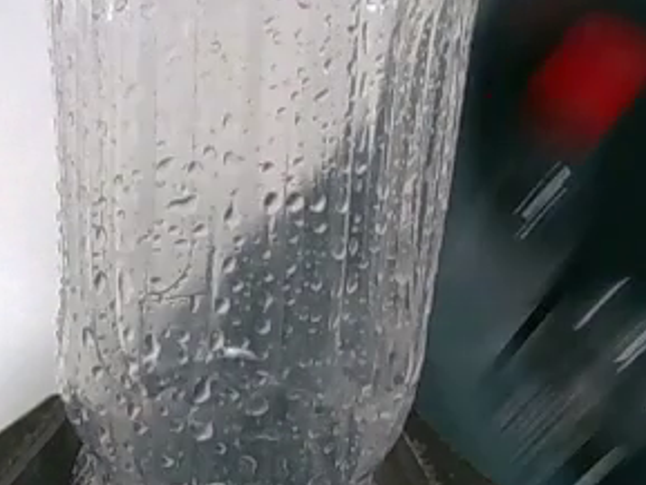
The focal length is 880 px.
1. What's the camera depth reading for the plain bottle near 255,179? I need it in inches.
4.0 inches
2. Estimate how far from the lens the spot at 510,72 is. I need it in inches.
12.2 inches
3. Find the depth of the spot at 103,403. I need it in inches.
4.3 inches
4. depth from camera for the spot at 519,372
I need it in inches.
13.6 inches
